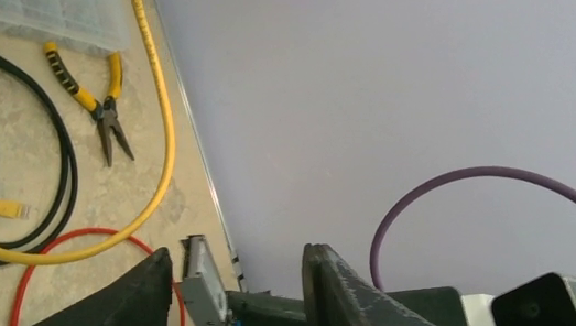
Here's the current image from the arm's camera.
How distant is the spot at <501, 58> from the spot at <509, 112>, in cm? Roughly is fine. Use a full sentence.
A string stretched from the spot at <509, 112> to the spot at <501, 58> would measure 7 centimeters.
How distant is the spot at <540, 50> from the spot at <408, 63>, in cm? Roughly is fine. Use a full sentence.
A string stretched from the spot at <408, 63> to the spot at <540, 50> would measure 16 centimeters.
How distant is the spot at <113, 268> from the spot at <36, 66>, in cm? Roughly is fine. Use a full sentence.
A string stretched from the spot at <36, 66> to the spot at <113, 268> would measure 23 centimeters.
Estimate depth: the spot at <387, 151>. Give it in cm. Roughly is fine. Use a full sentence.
Seen from the camera, the spot at <387, 151> lies at a depth of 68 centimeters.
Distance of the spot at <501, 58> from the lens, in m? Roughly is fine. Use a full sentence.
The camera sees the spot at <501, 58> at a depth of 0.62 meters.
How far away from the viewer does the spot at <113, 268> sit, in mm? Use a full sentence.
The spot at <113, 268> appears at a camera distance of 509 millimeters.
